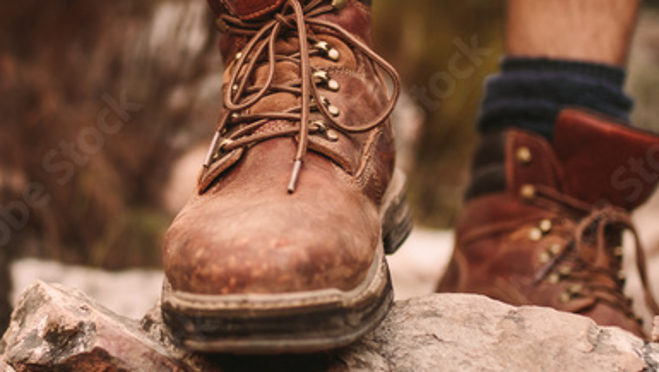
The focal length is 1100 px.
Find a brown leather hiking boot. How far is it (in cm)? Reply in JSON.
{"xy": [286, 138], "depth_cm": 57.6}
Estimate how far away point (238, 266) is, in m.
0.497
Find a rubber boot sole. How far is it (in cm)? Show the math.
Position in the image: (293, 309)
Opposite edges: (182, 343), (411, 230)
Size in the image = √((411 − 182)² + (343 − 230)²) = 255 px
True size ≈ 11.5 cm
Distance = focal length × true size ÷ size in the image = 1100 × 11.5 ÷ 255 = 49.6 cm
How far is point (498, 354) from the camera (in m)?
0.565
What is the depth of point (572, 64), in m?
0.705
